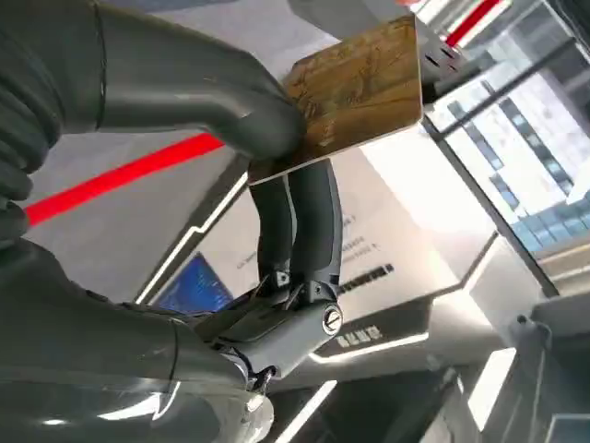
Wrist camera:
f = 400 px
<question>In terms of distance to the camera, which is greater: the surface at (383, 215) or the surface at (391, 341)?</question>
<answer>the surface at (391, 341)</answer>
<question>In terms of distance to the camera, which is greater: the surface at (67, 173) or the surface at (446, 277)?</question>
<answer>the surface at (446, 277)</answer>
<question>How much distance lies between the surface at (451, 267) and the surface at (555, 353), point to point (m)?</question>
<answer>approximately 1.13 m</answer>
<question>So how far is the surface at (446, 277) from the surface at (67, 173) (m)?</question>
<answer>approximately 2.76 m</answer>
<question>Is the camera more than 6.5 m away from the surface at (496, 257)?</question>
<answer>nope</answer>
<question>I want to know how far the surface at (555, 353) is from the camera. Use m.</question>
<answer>approximately 3.13 m</answer>
